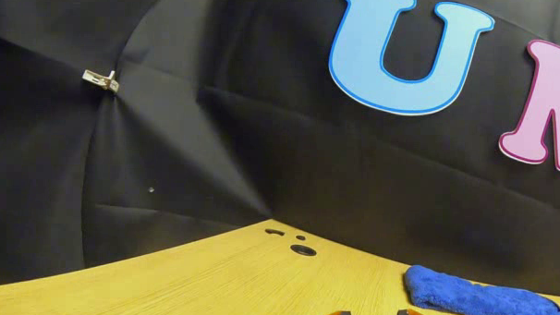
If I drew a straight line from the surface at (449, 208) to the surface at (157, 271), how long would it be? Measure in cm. 53.9 cm
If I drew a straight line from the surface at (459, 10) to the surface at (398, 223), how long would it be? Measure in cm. 56.6 cm
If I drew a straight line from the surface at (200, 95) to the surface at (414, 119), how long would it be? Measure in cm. 49.3 cm
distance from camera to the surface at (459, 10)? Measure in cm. 49.6 cm or so.
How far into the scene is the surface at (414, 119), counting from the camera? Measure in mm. Maybe 539 mm.
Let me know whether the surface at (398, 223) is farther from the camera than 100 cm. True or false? false
